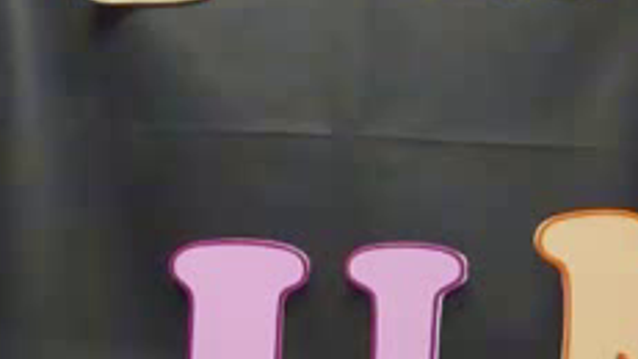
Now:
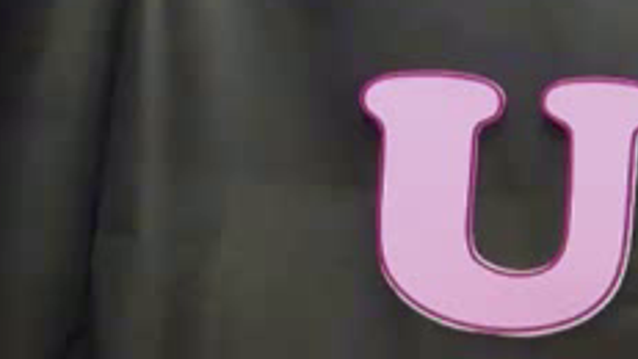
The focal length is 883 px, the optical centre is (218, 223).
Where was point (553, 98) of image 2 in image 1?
[357, 263]
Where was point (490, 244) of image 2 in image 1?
out of view
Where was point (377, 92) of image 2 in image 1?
[185, 260]
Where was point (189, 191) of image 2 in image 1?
out of view
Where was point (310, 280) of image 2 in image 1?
out of view
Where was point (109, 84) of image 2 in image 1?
out of view
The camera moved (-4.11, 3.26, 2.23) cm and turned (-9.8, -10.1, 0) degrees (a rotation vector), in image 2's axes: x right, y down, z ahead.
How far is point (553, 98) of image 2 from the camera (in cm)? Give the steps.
Same point in image 1: (357, 263)
Lens distortion: too large to triangulate
Depth: about 86.3 cm
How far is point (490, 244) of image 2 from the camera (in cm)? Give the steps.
Same point in image 1: out of view, so can't triangulate
Depth: about 88.9 cm
